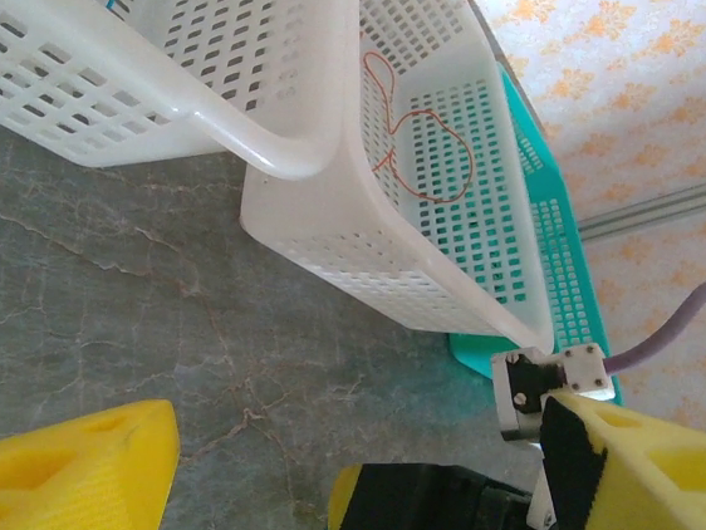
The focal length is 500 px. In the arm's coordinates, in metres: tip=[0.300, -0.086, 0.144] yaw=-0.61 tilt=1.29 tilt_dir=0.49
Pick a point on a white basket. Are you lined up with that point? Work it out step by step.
White basket: pixel (442, 268)
Where the gripper would land, going straight down: (11, 475)
Offset right in the picture ≈ 0.103 m
Offset up in the picture ≈ 0.088 m
Picture right, in the arm's axes = (cos(yaw), sin(yaw)) = (cos(-0.61), sin(-0.61)) = (0.820, -0.573)
Picture up, in the arm's axes = (-sin(yaw), cos(yaw)) = (0.573, 0.820)
Move = offset right × picture right + offset up × picture up = 0.103 × (0.820, -0.573) + 0.088 × (0.573, 0.820) = (0.135, 0.013) m
New position = tip + move = (0.300, -0.086) + (0.135, 0.013) = (0.435, -0.073) m
Distance to move = √(0.135² + 0.013²) = 0.136 m
Lined up (within 0.02 m)? 0.136 ≥ 0.02, so no
